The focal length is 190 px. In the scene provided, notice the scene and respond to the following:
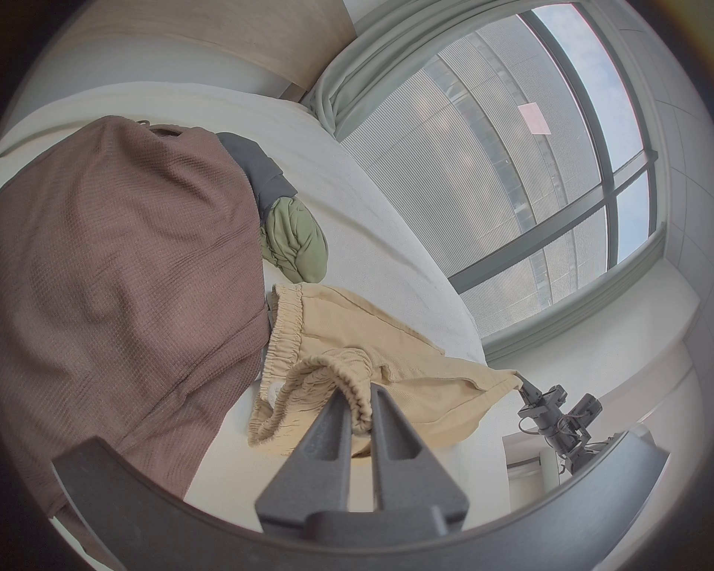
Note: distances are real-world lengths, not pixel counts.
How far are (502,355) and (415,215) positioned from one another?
1625 millimetres

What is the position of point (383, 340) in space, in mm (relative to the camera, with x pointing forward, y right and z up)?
(311, 43, -90)

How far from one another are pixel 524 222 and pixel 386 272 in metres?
1.38

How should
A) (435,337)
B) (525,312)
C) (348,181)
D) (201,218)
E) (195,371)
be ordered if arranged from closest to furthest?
(195,371) < (201,218) < (435,337) < (348,181) < (525,312)

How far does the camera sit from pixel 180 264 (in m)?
0.11

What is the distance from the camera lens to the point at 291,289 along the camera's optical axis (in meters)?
0.20

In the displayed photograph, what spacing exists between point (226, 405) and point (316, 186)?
0.43 meters

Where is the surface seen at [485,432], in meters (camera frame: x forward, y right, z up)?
(0.531, 0.485, -0.551)

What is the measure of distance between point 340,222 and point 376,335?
0.26 m

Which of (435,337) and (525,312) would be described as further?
(525,312)

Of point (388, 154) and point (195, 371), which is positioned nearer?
point (195, 371)

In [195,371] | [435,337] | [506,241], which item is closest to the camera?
[195,371]

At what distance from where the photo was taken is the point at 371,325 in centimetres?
30.6

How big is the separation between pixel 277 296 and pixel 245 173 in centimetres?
15.2

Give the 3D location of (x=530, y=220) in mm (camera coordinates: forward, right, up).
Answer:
(1076, 1274, 485)

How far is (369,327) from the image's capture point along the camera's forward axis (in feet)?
0.96

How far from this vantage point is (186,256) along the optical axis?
0.11 metres

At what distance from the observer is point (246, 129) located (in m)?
0.30

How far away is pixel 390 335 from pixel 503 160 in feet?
4.21

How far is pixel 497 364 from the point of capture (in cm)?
164.2

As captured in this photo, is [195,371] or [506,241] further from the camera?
[506,241]

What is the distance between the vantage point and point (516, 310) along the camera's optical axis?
4.666 ft

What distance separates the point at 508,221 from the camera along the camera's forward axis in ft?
3.68
